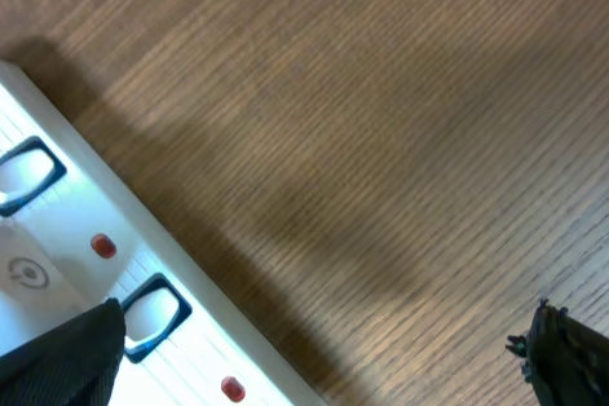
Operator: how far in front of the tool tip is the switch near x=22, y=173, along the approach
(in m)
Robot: That'd be 0.034 metres.
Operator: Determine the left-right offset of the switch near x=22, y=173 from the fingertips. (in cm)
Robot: About 8.6 centimetres left, I think.
